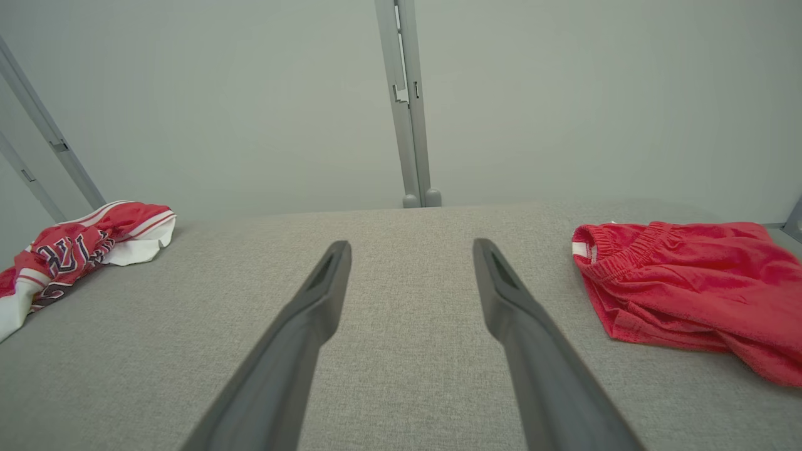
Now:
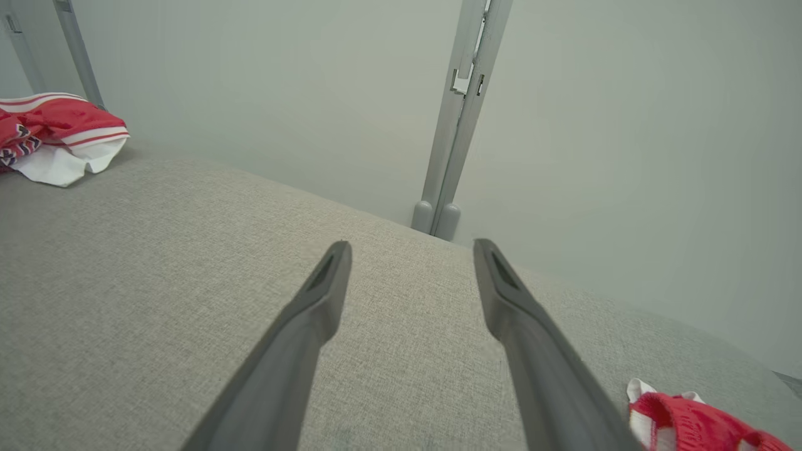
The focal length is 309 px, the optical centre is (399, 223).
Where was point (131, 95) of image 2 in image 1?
[139, 199]
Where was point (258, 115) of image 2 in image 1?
[252, 176]
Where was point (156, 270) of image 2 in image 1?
[248, 278]
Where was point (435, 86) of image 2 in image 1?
[381, 101]
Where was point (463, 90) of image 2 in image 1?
[406, 98]
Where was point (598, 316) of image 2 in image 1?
[548, 210]
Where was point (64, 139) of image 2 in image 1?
[131, 232]
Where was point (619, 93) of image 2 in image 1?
[518, 58]
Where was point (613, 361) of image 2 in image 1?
[561, 229]
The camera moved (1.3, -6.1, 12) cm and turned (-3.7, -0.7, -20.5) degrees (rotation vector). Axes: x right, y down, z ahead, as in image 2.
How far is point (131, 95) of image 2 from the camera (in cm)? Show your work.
In image 1: (139, 199)
Lens distortion: too large to triangulate
Estimated depth ≈ 77.1 cm
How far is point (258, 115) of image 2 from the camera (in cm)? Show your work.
In image 1: (252, 176)
Lens distortion: small
Corrected for the turn = (252, 176) rotated by (3.7, 0.7, 20.5) degrees = (284, 107)
Shift in x = 284 − 258 = 26 px
Pixels from centre = 284 − 399 = -115 px
Depth = (focal length × move right − pixels from centre × move ahead) ÷ shift = (309 × 1.3 − (-115) × 12) ÷ 26 = (401.7 − (-1380)) ÷ 26 = 1781.7 ÷ 26 = 68.5 cm
